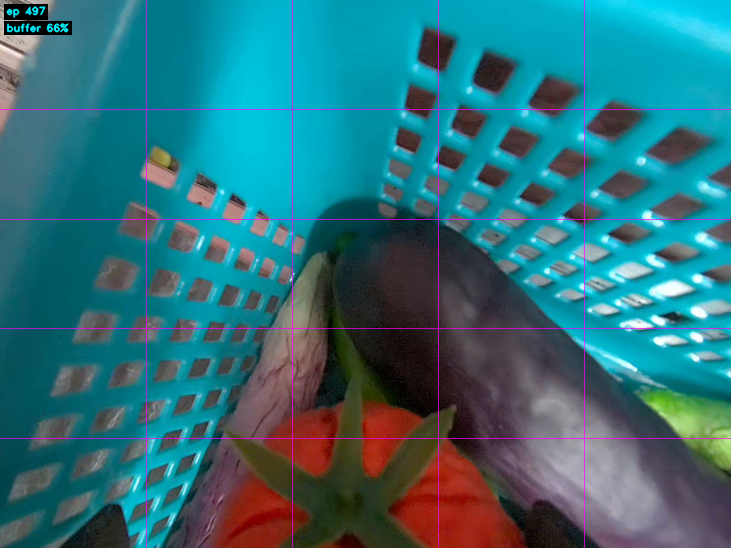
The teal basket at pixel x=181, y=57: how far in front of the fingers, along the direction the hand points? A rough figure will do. 2 cm
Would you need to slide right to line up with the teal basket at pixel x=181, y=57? no
